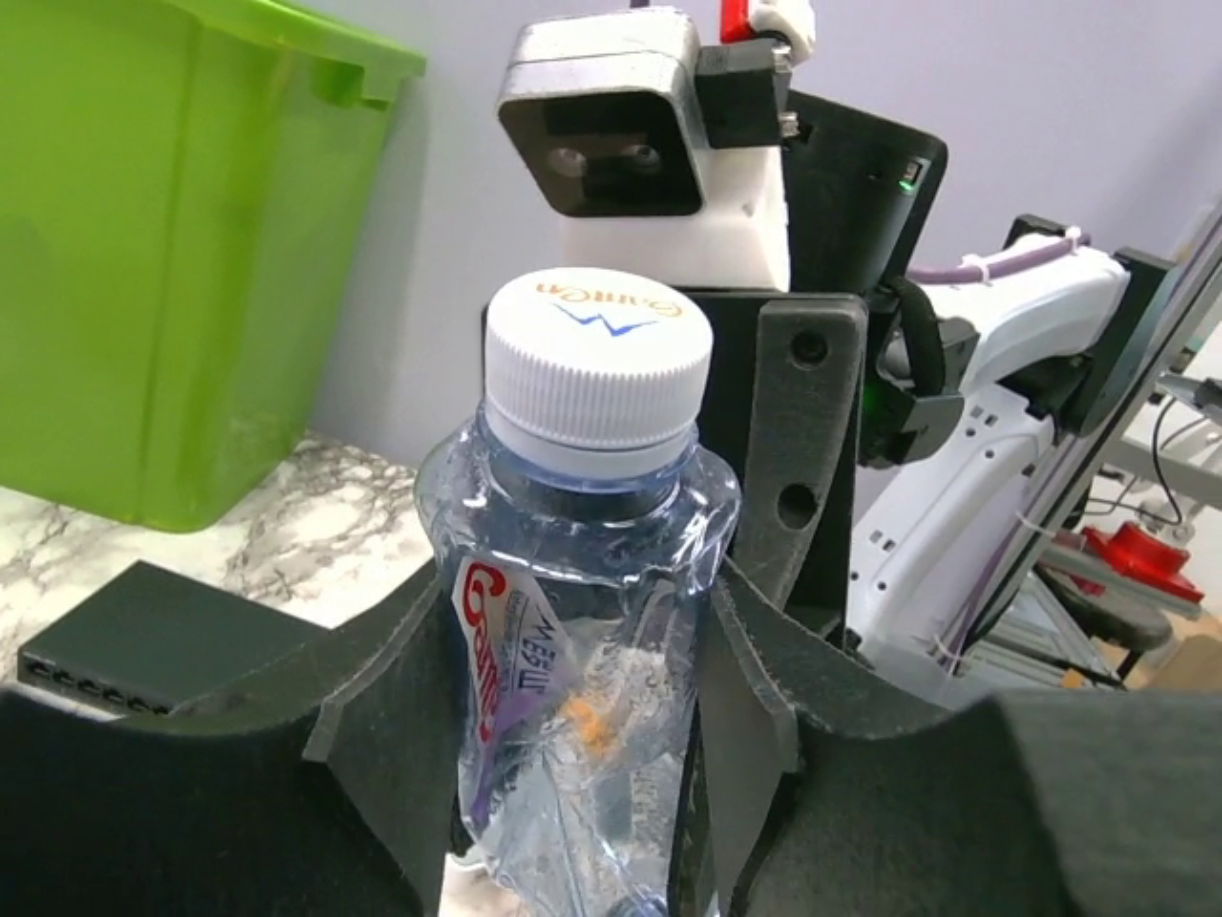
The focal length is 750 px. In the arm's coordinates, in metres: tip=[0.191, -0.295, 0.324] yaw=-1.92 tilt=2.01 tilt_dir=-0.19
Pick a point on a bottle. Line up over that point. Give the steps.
Bottle: pixel (579, 514)
Spot straight below the gripper: below the picture
Offset right in the picture: about -0.007 m
Offset up in the picture: about -0.030 m, after correcting for the viewing angle (in raw pixels, the point is above the landing spot)
Picture right, in the arm's axes = (cos(yaw), sin(yaw)) = (cos(-1.92), sin(-1.92)) = (-0.342, -0.940)
Picture up, in the arm's axes = (-sin(yaw), cos(yaw)) = (0.940, -0.342)
Move = offset right * picture right + offset up * picture up = -0.007 * (-0.342, -0.940) + (-0.030) * (0.940, -0.342) = (-0.026, 0.017) m
Target = tip + move = (0.191, -0.295) + (-0.026, 0.017) = (0.165, -0.278) m
Length of the move = sqrt((-0.026)^2 + 0.017^2) = 0.031 m
Lined up before moving (within 0.02 m)? 0.031 >= 0.02, so no
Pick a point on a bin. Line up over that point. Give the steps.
Bin: pixel (193, 142)
Spot straight below the gripper: below the picture
Offset right in the picture: about -0.256 m
Offset up in the picture: about 0.345 m
Picture right, in the arm's axes = (cos(yaw), sin(yaw)) = (cos(-1.92), sin(-1.92)) = (-0.342, -0.940)
Picture up, in the arm's axes = (-sin(yaw), cos(yaw)) = (0.940, -0.342)
Move = offset right * picture right + offset up * picture up = -0.256 * (-0.342, -0.940) + 0.345 * (0.940, -0.342) = (0.412, 0.123) m
Target = tip + move = (0.191, -0.295) + (0.412, 0.123) = (0.603, -0.172) m
Length of the move = sqrt(0.412^2 + 0.123^2) = 0.430 m
Lined up before moving (within 0.02 m)? 0.430 >= 0.02, so no
